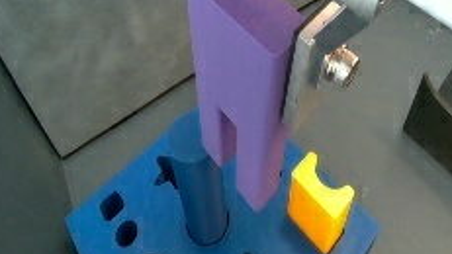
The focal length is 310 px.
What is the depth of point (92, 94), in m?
0.439
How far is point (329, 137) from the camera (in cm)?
42.0
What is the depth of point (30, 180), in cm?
33.4
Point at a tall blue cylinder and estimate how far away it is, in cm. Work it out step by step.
Position in the image: (198, 178)
Endpoints: (177, 184), (222, 173)
Span in pixels = sqrt((222 - 177)^2 + (184 - 173)^2) = 46 px
True span ≈ 3.8 cm
Distance from the camera = focal length * true span / span in pixels = 310 * 3.8 / 46 = 25.6 cm
